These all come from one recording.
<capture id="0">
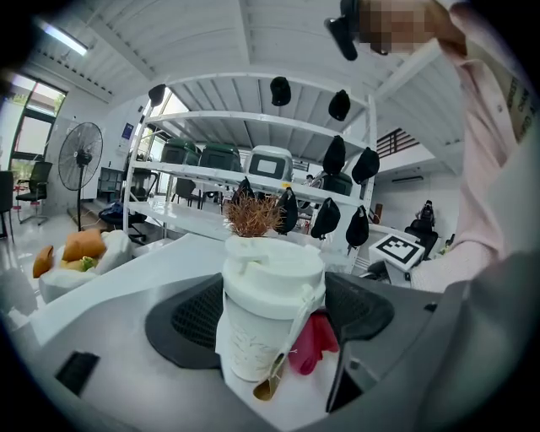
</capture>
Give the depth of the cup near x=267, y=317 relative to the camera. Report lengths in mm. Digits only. 59
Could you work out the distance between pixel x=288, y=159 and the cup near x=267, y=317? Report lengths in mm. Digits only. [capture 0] 867
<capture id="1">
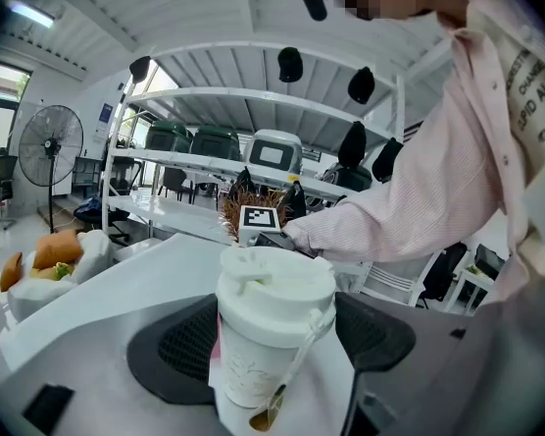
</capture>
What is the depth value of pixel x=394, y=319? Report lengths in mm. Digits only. 42
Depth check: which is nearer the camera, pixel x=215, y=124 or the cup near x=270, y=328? cup near x=270, y=328
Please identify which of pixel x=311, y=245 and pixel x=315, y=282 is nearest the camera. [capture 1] pixel x=315, y=282
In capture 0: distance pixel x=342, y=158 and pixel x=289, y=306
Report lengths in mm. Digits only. 832
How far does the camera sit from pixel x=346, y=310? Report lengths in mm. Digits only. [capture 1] 69
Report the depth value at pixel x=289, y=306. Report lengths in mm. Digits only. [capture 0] 58
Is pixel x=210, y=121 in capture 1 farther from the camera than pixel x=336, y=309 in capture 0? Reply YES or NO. YES.
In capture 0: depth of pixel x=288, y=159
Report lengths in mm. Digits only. 809
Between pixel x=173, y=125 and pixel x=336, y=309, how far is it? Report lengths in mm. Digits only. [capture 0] 1508
